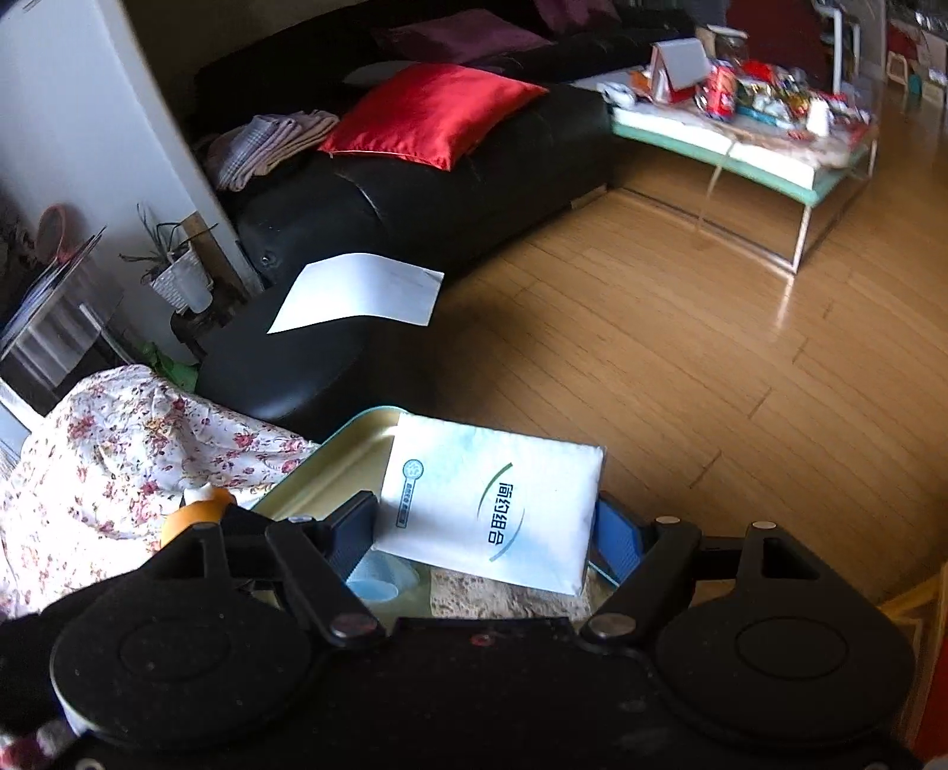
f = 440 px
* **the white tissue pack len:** 2.5 in.
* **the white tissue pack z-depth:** 4.9 in.
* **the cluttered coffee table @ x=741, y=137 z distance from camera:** 28.4 in.
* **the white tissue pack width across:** 1.7 in.
